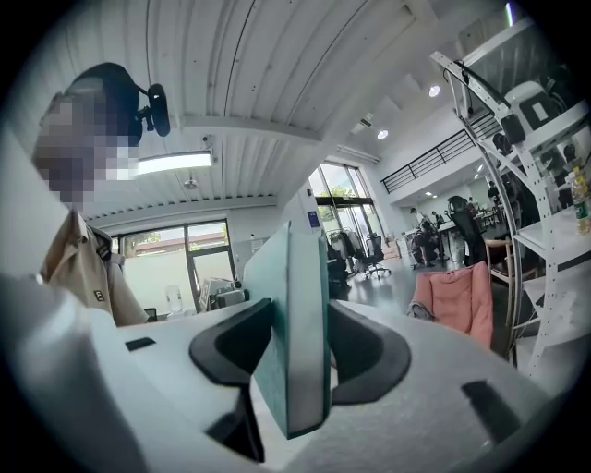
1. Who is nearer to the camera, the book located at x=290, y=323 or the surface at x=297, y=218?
The book located at x=290, y=323
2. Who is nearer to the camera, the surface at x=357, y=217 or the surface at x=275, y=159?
The surface at x=275, y=159
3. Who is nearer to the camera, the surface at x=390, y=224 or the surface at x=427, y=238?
The surface at x=427, y=238
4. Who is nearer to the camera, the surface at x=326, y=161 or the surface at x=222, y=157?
The surface at x=222, y=157
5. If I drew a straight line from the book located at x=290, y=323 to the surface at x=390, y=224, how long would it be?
Around 7.0m
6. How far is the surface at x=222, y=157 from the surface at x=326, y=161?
Around 4.7m
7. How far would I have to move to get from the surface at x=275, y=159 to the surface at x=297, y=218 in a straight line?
Around 1.8m
